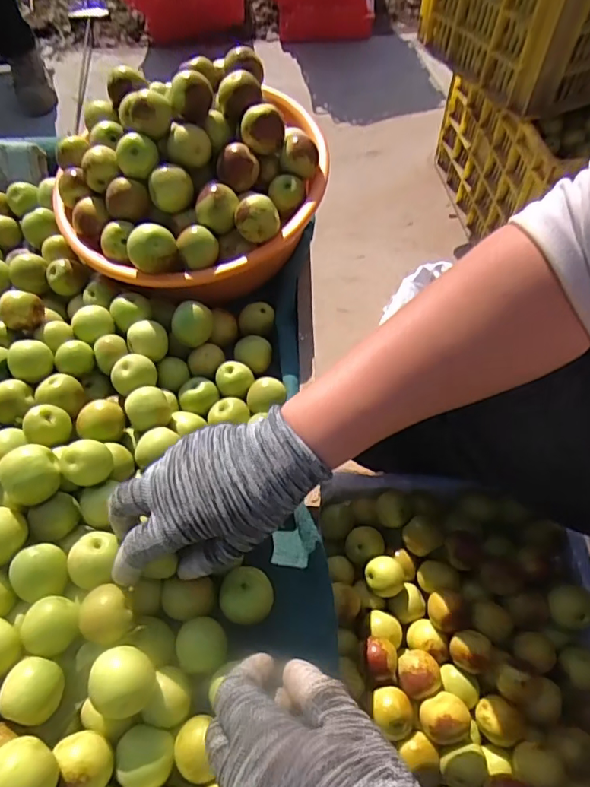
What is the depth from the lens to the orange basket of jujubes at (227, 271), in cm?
49.4
